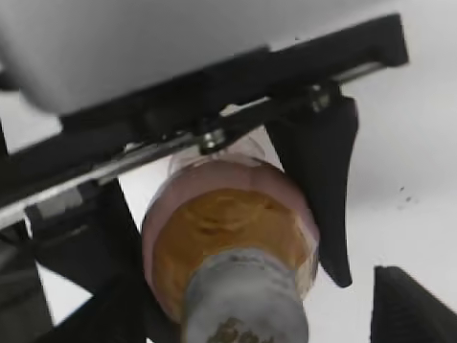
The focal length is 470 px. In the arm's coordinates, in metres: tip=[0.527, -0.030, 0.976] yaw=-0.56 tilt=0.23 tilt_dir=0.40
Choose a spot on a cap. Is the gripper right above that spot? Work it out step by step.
Cap: at (245, 325)
Spot straight below the gripper: (261, 305)
Gap right in the picture ≈ -0.008 m
Gap up in the picture ≈ 0.010 m (as if seen from straight overhead; perspective puts the point's pixel below the landing spot)
Picture right, in the arm's axes = (cos(yaw), sin(yaw)) = (cos(-0.56), sin(-0.56)) = (0.847, -0.531)
Picture up, in the arm's axes = (-sin(yaw), cos(yaw)) = (0.531, 0.847)
Move = gap right · picture right + gap up · picture up = -0.008 · (0.847, -0.531) + 0.010 · (0.531, 0.847) = (-0.001, 0.013) m
Target = tip + move = (0.527, -0.030) + (-0.001, 0.013) = (0.526, -0.017) m
Distance to move = √((-0.001)² + 0.013²) = 0.013 m
Lined up (within 0.02 m)? 0.013 < 0.02, so yes
